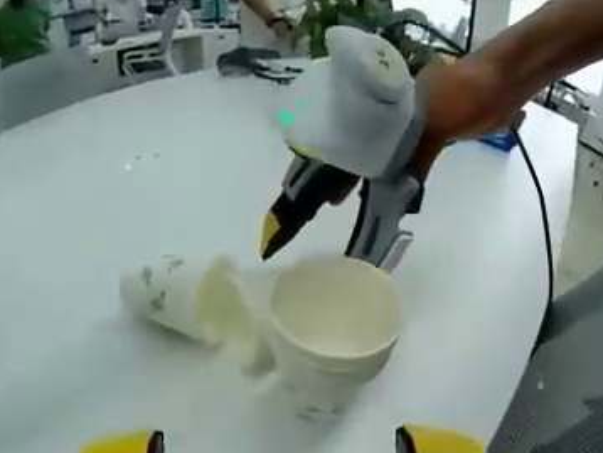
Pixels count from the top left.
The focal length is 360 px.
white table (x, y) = (16,251)
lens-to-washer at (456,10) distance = can't see any washer
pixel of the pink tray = no pink tray in this image
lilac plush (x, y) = no lilac plush in this image
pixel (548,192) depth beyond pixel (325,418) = 37.9 cm
